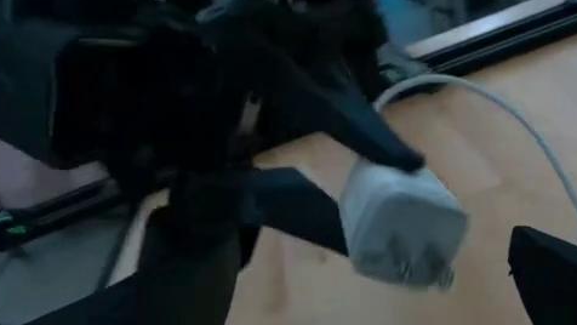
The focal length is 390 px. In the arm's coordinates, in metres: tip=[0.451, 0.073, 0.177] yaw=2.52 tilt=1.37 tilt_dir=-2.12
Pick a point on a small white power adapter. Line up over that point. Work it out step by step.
Small white power adapter: at (405, 218)
Going straight down, the gripper lands at: (378, 259)
Error right in the image ≈ 0.011 m
Error up in the image ≈ 0.005 m
Image right, in the arm's axes = (cos(yaw), sin(yaw)) = (cos(2.52), sin(2.52)) = (-0.813, 0.582)
Image up, in the arm's axes = (-sin(yaw), cos(yaw)) = (-0.582, -0.813)
Move = error right * image right + error up * image up = 0.011 * (-0.813, 0.582) + 0.005 * (-0.582, -0.813) = (-0.012, 0.002) m
Goal = tip + move = (0.451, 0.073) + (-0.012, 0.002) = (0.439, 0.075) m
Length of the move = sqrt((-0.012)^2 + 0.002^2) = 0.012 m
Already lined up (within 0.02 m)? 0.012 < 0.02, so yes
